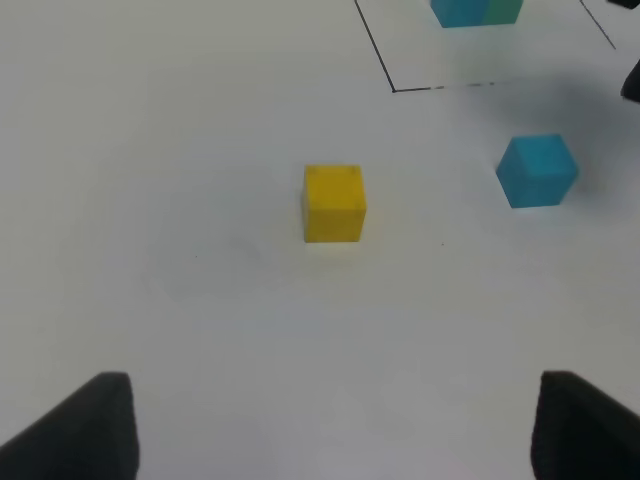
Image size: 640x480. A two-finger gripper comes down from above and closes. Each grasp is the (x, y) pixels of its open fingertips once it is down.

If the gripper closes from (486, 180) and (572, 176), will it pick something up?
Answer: Yes

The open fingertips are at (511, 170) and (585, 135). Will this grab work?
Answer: No

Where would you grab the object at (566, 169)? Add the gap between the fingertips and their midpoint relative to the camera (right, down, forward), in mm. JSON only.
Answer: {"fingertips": [[494, 151], [581, 195]], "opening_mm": 75, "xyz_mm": [169, -57, 487]}

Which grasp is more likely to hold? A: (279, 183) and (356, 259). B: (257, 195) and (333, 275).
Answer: A

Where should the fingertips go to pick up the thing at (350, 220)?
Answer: [[289, 213], [373, 213]]

